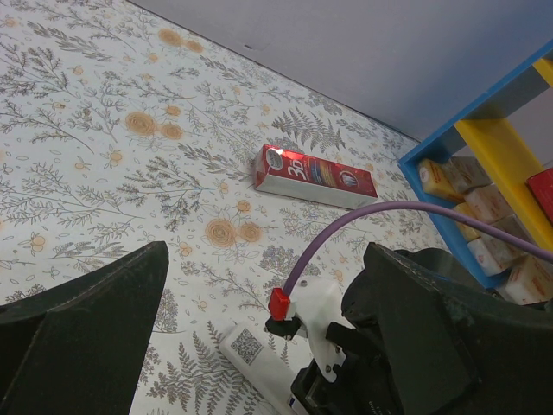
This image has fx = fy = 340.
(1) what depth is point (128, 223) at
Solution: The distance from the camera to point (128, 223) is 14.9 inches.
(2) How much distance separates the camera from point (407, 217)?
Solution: Point (407, 217) appears at a camera distance of 24.3 inches.
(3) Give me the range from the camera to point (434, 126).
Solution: The range from the camera to point (434, 126) is 30.8 inches.
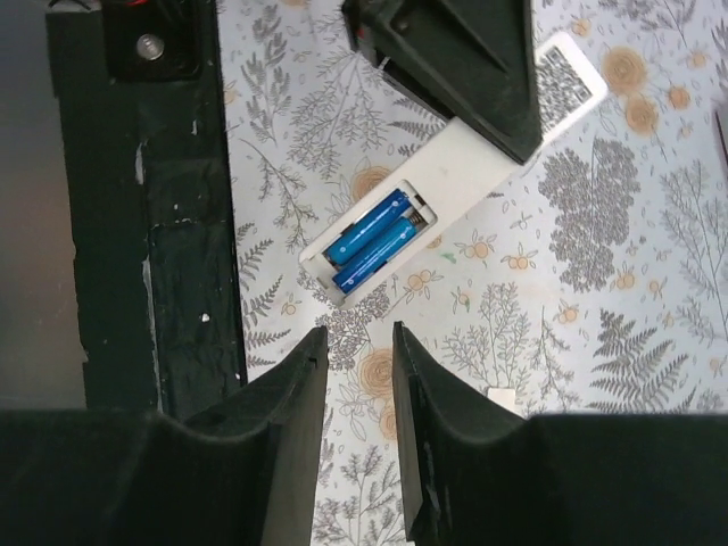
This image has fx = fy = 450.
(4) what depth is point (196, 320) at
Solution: The distance from the camera to point (196, 320) is 13.8 inches.
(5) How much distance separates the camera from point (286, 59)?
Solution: Point (286, 59) appears at a camera distance of 13.9 inches.
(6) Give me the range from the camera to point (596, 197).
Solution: The range from the camera to point (596, 197) is 14.8 inches.
